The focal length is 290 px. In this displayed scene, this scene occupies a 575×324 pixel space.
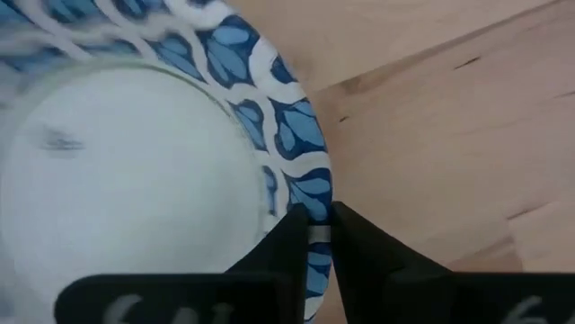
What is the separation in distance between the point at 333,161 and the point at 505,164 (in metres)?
0.08

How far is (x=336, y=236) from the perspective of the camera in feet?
0.29

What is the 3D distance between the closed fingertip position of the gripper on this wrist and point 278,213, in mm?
26

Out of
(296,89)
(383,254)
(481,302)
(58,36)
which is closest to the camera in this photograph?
(481,302)

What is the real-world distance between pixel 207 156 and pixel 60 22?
0.08 metres

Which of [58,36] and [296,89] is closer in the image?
[296,89]

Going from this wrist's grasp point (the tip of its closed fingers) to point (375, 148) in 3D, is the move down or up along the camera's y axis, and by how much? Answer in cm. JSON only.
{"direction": "up", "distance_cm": 2.7}

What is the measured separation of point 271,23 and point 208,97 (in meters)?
0.04

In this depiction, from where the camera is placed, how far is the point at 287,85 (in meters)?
0.10

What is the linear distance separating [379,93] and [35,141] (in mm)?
163

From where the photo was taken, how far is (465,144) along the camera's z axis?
137 mm

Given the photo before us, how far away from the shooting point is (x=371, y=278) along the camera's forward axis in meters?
0.06

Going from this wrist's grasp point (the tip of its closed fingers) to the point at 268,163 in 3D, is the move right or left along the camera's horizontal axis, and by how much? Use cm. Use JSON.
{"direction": "left", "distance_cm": 2.0}

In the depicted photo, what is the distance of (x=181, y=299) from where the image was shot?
0.116 feet

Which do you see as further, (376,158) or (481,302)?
(376,158)

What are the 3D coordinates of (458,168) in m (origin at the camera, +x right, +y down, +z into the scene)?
(0.081, 0.002, 0.138)

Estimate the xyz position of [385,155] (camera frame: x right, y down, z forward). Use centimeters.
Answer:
(4.5, -0.5, 13.8)

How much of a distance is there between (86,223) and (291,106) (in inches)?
4.60

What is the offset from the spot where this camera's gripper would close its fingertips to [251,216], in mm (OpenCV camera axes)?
(-29, 5, 28)

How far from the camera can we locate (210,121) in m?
0.13

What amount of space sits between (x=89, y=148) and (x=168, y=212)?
47 mm

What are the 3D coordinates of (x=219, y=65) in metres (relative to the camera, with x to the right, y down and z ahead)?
(-0.026, -0.037, 0.107)

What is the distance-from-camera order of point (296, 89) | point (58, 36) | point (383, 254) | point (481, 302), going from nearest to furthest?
point (481, 302) → point (383, 254) → point (296, 89) → point (58, 36)

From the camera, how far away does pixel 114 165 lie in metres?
0.14

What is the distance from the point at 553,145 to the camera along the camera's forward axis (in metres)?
0.14

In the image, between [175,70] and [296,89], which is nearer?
[296,89]

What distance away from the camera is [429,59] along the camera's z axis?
5.28 inches
